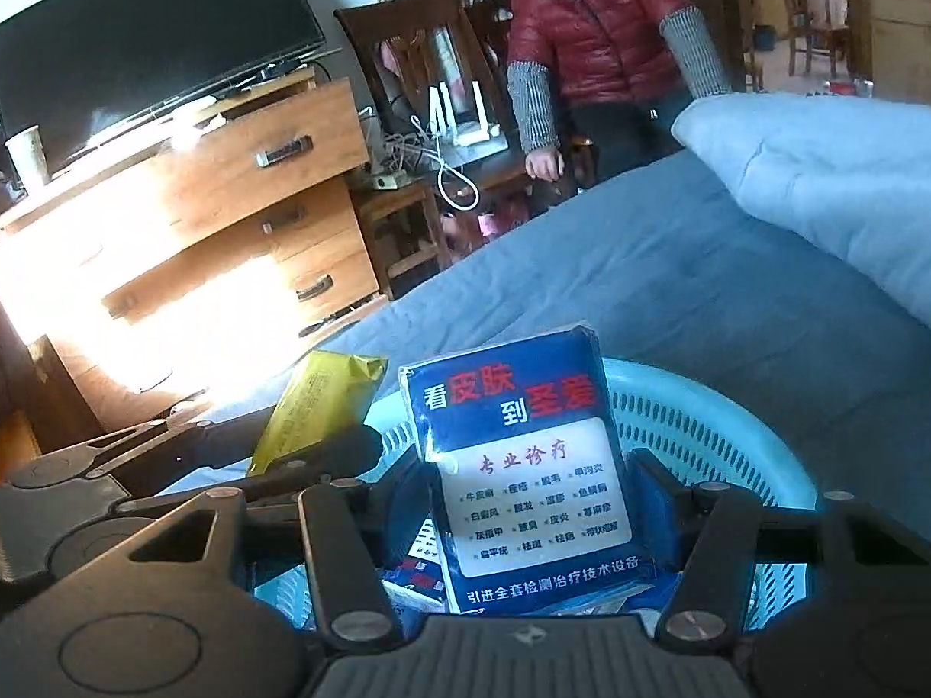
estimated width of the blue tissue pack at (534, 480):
44 mm
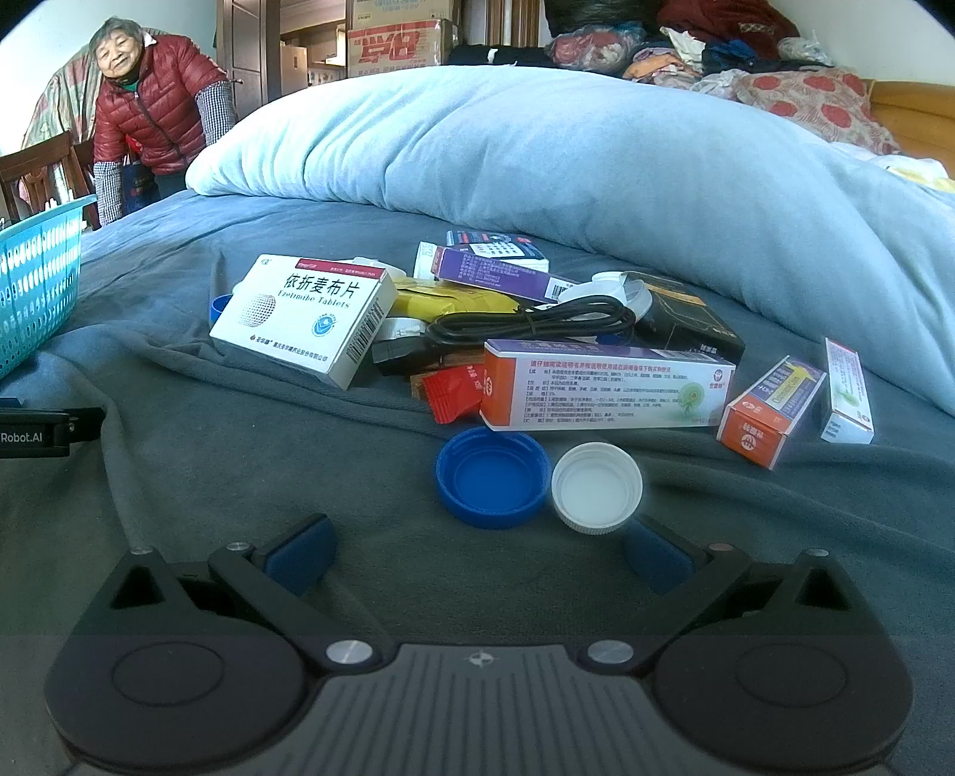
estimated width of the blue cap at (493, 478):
38 mm
